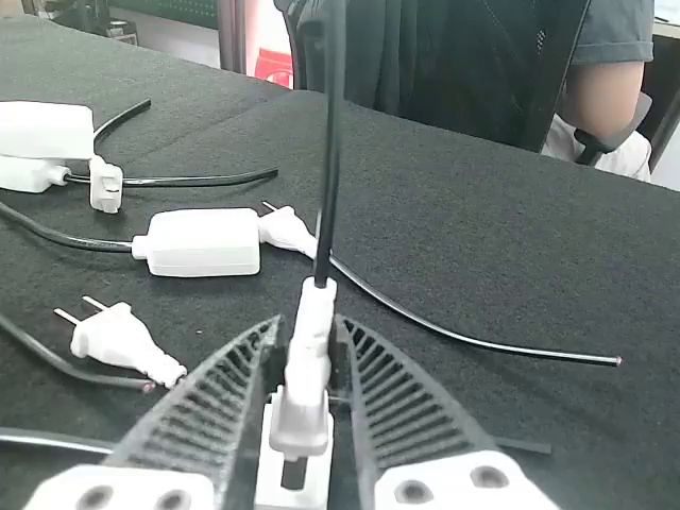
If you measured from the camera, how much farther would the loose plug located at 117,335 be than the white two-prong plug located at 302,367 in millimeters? 45
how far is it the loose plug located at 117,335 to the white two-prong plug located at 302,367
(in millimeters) 82
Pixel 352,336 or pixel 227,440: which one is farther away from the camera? pixel 352,336
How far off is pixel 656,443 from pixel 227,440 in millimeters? 159
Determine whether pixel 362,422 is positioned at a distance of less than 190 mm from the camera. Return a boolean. true
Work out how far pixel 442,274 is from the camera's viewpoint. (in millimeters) 227
